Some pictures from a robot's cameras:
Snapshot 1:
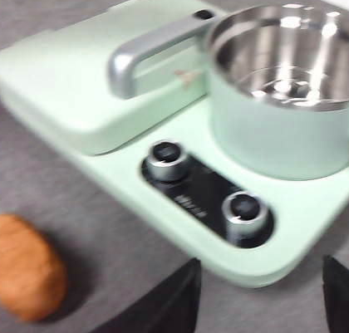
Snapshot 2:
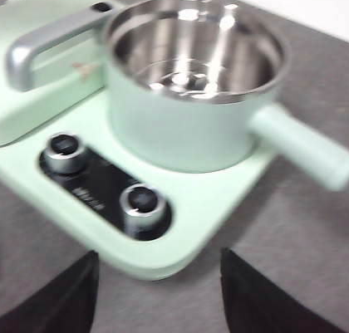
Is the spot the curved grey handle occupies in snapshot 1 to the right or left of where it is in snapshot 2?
right
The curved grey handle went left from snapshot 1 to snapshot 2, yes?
yes
